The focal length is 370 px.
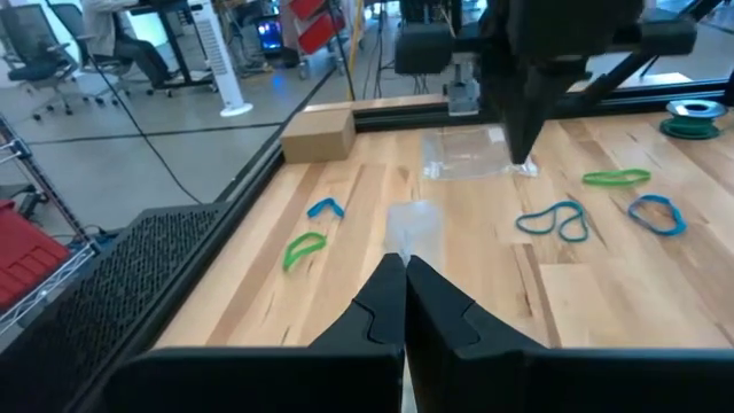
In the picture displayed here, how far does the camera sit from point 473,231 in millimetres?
420

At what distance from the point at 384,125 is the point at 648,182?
409mm

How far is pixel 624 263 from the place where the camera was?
349 mm

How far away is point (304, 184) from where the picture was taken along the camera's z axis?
1.856ft

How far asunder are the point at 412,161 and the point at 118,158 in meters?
3.09

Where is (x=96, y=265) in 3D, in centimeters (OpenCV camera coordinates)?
(-53.5, 10.9, 72.1)

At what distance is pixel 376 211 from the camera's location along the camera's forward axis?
1.566 feet

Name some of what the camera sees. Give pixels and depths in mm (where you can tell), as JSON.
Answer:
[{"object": "green band", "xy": [305, 248]}, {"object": "blue band", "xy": [325, 207]}, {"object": "cardboard box", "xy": [319, 135], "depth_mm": 594}]

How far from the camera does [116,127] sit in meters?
3.56

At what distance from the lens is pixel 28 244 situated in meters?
1.00

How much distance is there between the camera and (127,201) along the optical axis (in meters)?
2.28

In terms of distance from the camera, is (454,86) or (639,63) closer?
(639,63)

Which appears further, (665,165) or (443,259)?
(665,165)

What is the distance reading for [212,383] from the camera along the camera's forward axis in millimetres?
35

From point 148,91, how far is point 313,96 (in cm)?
237.2

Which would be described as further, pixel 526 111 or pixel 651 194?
pixel 651 194

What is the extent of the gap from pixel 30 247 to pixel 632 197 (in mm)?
1369

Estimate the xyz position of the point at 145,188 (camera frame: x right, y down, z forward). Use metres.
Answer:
(-1.458, -0.139, 2.392)
